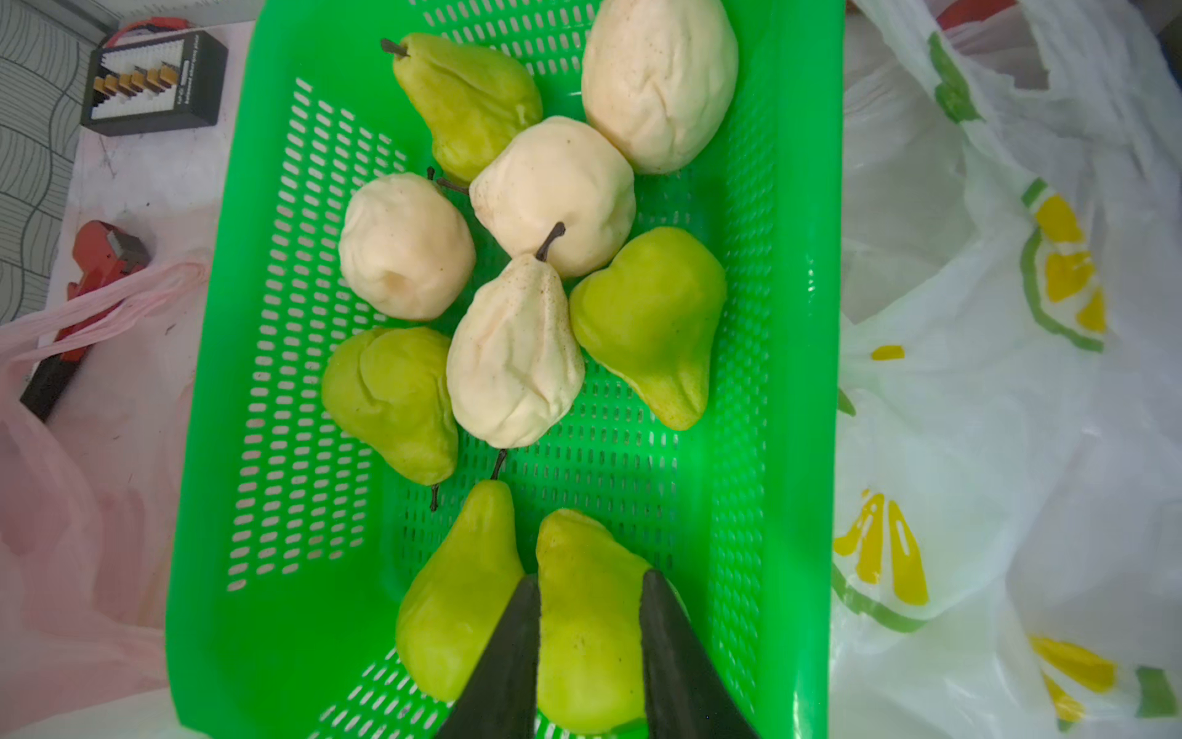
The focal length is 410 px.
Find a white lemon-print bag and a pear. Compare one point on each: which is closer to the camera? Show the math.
White lemon-print bag: at (1011, 224), depth ≈ 15.4 cm
Pear: at (646, 309), depth ≈ 17.6 cm
Comparison: 15.4 < 17.6
Closer: white lemon-print bag
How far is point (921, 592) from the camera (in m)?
0.153
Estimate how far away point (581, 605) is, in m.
0.165
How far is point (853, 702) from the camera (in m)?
0.166
